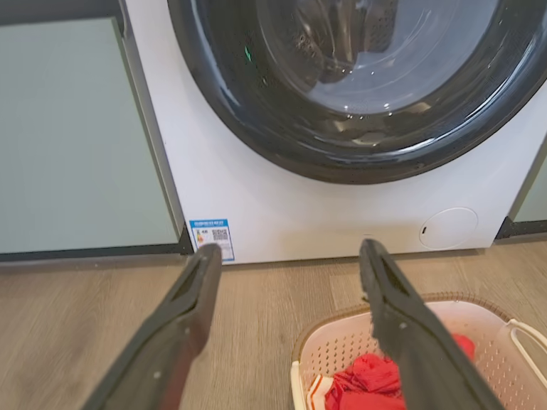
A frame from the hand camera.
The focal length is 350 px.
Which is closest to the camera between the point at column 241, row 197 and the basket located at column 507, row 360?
the basket located at column 507, row 360

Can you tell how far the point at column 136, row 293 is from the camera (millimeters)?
approx. 699 millimeters

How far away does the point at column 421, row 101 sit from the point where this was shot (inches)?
approx. 18.7 inches

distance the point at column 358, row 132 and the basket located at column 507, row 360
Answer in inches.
approx. 14.3 inches

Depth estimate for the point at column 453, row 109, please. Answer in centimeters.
approx. 46.2 centimeters

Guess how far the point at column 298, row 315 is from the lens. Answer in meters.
approx. 0.629 meters

